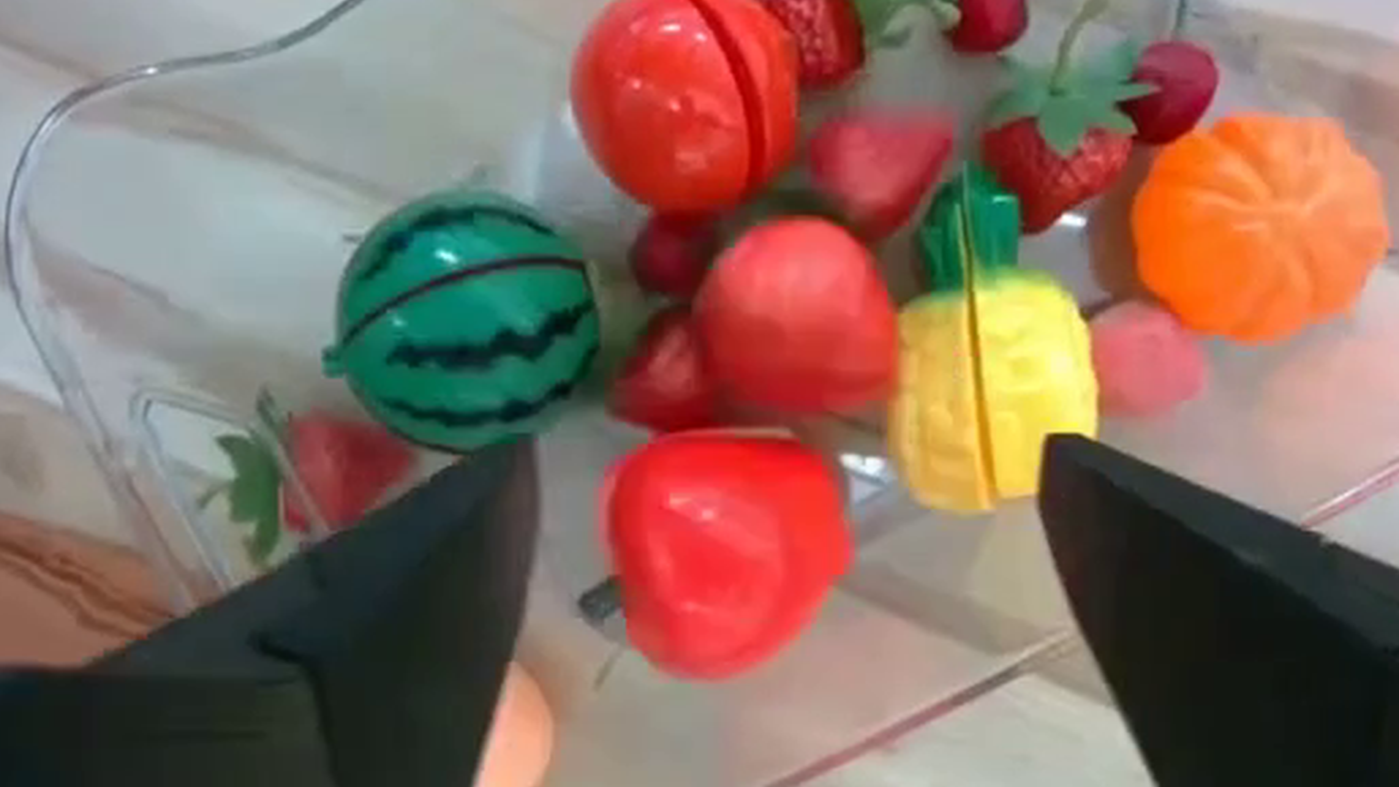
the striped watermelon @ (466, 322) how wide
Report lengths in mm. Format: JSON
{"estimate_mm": 59}
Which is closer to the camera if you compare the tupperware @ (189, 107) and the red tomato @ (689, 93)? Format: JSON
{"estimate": "red tomato"}
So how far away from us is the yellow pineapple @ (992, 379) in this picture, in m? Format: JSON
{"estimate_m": 0.190}
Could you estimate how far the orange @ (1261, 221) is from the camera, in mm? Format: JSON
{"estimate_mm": 189}
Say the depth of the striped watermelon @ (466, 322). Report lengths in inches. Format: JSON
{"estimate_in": 7.5}
